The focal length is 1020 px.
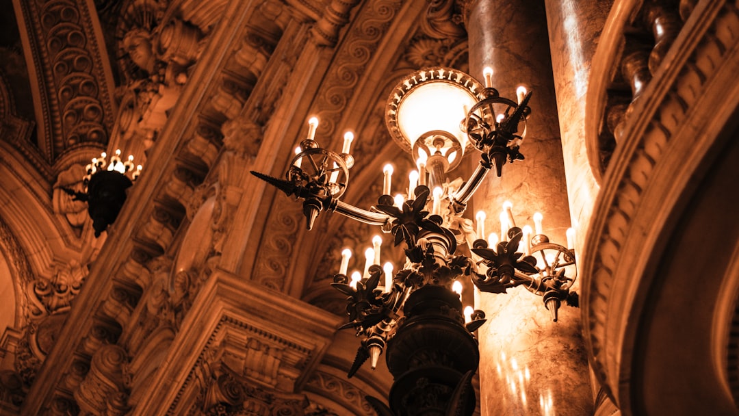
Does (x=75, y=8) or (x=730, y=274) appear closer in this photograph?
(x=730, y=274)

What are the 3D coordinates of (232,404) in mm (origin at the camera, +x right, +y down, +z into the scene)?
(-891, 1274, 6613)

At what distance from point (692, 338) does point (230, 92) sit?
7919mm

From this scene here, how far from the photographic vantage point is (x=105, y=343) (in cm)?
1069

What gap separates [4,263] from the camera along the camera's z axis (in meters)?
15.5

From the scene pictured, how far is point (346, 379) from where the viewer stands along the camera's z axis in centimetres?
776

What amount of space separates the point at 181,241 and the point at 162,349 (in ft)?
3.69

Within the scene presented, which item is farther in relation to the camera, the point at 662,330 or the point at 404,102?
the point at 404,102

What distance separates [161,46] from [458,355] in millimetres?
10992

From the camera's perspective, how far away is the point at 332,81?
8469 millimetres

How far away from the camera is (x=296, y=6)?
876 cm

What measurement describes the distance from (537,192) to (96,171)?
1024 cm

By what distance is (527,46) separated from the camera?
228 inches

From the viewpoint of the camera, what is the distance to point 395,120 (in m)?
5.00

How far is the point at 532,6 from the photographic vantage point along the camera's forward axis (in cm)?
606

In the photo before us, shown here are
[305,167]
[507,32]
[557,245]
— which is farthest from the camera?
[305,167]

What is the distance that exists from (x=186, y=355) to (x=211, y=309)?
1.74 ft

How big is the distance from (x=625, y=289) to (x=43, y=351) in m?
12.3

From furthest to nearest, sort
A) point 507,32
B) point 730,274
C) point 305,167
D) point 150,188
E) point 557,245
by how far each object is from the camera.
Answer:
point 150,188, point 305,167, point 507,32, point 557,245, point 730,274

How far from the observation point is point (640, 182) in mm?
2514

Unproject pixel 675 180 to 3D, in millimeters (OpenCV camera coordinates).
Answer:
(723, -65, 2404)

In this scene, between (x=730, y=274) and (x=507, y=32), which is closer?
(x=730, y=274)

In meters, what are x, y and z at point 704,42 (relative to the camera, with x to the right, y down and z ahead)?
(0.77, -0.38, 2.34)
